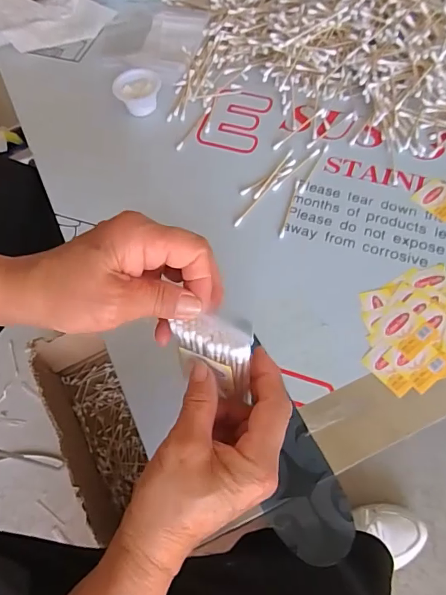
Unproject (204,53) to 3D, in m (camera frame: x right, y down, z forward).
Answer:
(-0.023, -0.298, 0.550)

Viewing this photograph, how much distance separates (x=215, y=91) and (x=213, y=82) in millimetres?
14

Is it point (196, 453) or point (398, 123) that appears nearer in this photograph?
point (196, 453)

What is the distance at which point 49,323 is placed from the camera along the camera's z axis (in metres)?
0.242

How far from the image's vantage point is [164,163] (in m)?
0.486

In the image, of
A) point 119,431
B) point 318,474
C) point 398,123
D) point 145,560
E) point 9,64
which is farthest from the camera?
point 119,431

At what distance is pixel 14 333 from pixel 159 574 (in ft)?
2.467

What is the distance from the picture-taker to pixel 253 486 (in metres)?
0.238

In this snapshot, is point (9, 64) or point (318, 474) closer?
point (318, 474)

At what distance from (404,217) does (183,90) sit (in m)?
0.294

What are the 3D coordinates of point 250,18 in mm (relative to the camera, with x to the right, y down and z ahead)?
(34, -341, 554)

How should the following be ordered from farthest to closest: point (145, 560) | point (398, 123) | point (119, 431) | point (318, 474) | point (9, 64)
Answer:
1. point (119, 431)
2. point (9, 64)
3. point (398, 123)
4. point (318, 474)
5. point (145, 560)

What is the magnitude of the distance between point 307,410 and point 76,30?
0.565m

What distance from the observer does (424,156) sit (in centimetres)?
47.4

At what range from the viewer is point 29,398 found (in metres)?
0.833

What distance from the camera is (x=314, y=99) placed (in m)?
0.508

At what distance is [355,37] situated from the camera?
50.1 cm

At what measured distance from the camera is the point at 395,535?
659 millimetres

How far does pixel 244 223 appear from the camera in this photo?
17.46 inches

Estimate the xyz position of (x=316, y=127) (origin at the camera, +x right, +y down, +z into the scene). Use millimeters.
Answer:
(102, -186, 494)

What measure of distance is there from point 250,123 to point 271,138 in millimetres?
34

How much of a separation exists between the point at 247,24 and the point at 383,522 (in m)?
0.718

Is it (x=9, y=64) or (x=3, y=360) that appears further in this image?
(x=3, y=360)
